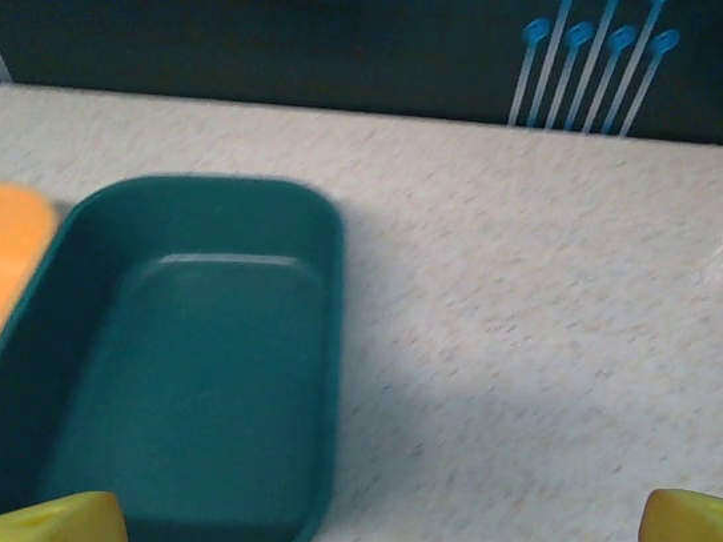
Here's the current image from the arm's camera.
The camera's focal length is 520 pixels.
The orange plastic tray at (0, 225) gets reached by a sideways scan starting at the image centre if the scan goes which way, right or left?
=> Left
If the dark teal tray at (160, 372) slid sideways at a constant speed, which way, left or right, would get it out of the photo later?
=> Right
